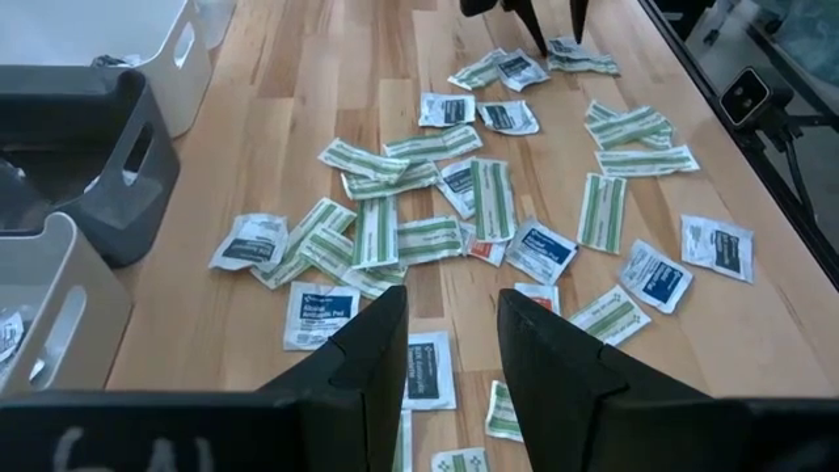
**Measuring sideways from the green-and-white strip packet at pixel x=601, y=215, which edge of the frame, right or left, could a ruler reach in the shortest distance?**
Right.

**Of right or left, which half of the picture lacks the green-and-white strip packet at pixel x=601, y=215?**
Left.

